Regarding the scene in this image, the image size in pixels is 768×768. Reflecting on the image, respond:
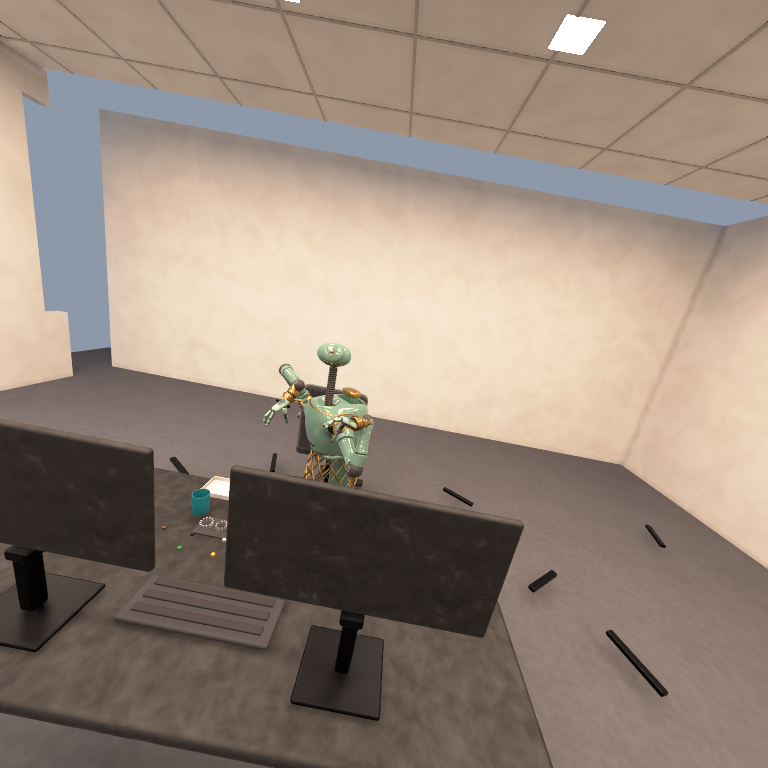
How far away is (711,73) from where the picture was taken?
1833mm

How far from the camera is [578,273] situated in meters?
3.978

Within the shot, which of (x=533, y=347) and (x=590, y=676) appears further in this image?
(x=533, y=347)

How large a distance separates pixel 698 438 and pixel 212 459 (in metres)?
5.451

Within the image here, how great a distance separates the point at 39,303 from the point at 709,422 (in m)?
8.001

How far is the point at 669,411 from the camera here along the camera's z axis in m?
4.011

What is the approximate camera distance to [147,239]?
416.8 centimetres

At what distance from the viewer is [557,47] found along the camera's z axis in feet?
6.057

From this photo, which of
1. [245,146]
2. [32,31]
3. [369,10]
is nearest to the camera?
[369,10]

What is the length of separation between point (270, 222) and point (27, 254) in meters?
2.643

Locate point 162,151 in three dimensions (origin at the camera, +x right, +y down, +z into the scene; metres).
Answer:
(-2.881, -3.024, 3.886)

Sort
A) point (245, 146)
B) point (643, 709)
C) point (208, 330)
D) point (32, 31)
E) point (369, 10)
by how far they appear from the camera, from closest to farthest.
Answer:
point (643, 709), point (369, 10), point (32, 31), point (245, 146), point (208, 330)

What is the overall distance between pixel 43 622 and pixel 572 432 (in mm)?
5300

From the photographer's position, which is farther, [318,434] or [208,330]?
[208,330]

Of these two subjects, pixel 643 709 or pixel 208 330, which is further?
pixel 208 330

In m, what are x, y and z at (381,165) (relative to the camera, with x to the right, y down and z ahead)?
(-0.032, -2.773, 3.791)

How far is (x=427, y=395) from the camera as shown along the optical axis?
14.789ft

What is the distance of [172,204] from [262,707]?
528.2 centimetres

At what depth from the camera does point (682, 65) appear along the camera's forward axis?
1818 mm

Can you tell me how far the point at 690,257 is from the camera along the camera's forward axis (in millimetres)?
3860

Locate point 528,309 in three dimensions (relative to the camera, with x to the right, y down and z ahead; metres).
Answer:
(1.995, -1.029, 4.125)

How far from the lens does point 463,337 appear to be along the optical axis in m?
4.266

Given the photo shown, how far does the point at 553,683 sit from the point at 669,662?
837 millimetres
